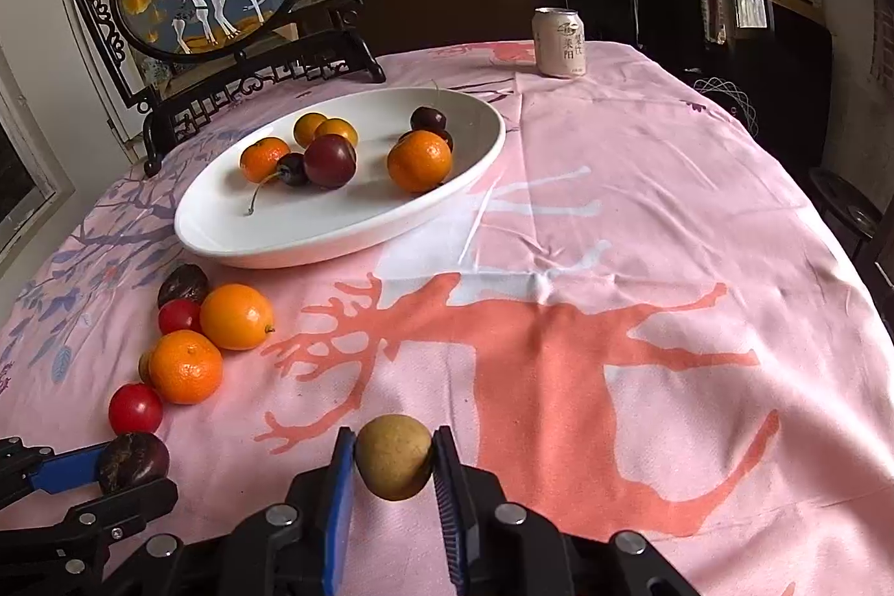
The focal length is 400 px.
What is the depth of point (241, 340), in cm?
18.9
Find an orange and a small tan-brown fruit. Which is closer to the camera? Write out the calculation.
Orange: pixel (183, 361), depth ≈ 17.1 cm
Small tan-brown fruit: pixel (392, 452), depth ≈ 11.0 cm
Comparison: 11.0 < 17.1
Closer to the camera: small tan-brown fruit
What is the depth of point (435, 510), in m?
0.132
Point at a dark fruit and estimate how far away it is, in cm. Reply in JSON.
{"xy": [133, 460], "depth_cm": 14.0}
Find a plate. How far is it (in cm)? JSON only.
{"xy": [309, 224], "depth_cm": 25.5}
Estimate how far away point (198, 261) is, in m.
0.276
